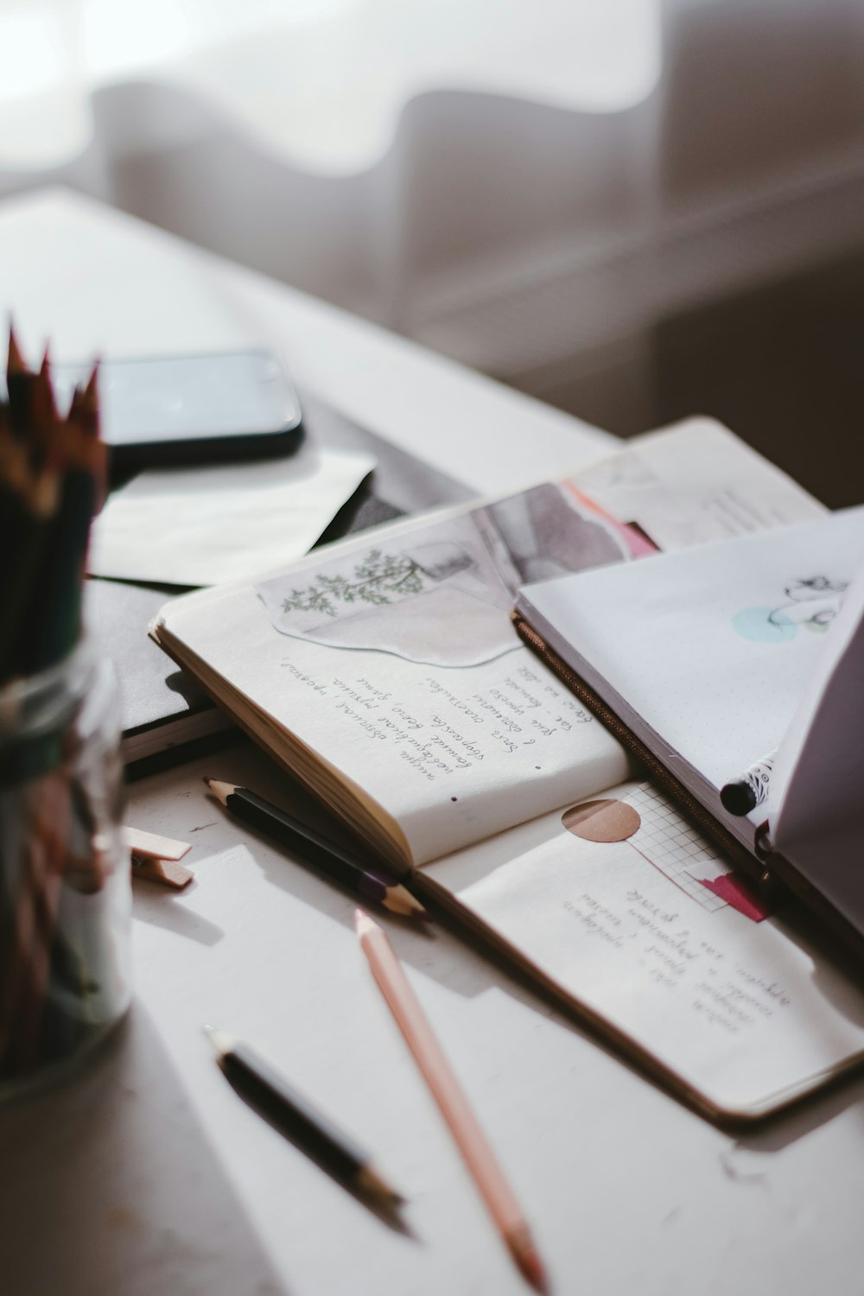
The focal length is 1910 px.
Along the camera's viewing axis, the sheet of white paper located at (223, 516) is 77.7cm out.
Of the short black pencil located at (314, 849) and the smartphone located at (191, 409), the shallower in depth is the short black pencil.
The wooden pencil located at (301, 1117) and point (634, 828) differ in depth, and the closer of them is the wooden pencil located at (301, 1117).
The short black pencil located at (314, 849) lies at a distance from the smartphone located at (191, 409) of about 28.5cm.
